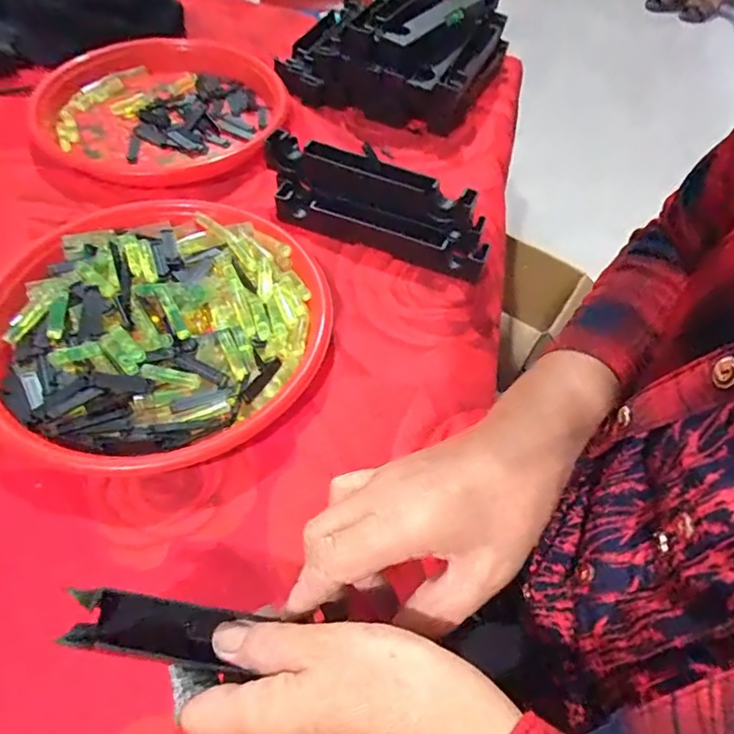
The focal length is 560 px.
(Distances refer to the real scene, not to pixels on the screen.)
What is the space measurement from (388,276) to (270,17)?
0.594 metres

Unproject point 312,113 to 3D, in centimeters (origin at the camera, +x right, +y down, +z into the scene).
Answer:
(-5.7, -26.6, 58.5)

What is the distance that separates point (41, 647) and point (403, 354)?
0.296 m

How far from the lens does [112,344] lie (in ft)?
1.318

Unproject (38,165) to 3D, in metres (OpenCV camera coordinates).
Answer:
(-0.311, -0.191, 0.526)

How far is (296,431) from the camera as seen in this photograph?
0.391 metres

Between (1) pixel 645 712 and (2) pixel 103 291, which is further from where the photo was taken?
(2) pixel 103 291

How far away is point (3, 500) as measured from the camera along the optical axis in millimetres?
352

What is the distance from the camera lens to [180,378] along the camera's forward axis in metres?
0.396

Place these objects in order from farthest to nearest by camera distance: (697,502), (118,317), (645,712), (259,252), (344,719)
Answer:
1. (259,252)
2. (118,317)
3. (697,502)
4. (344,719)
5. (645,712)

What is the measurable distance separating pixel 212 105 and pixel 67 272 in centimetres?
27.9

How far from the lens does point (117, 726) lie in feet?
0.958

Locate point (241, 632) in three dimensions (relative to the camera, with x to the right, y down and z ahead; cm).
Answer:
(-5.7, 12.0, 25.1)

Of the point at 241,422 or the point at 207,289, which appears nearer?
the point at 241,422

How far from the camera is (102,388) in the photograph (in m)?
0.385

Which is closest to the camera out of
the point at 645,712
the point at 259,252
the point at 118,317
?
the point at 645,712

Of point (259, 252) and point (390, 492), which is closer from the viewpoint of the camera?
point (390, 492)

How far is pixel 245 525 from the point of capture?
35.4cm

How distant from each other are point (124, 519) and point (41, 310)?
181mm

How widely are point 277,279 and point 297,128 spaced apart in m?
0.222

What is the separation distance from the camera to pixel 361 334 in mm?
445

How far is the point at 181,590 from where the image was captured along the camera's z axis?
33.0 cm

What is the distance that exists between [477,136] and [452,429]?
379 mm
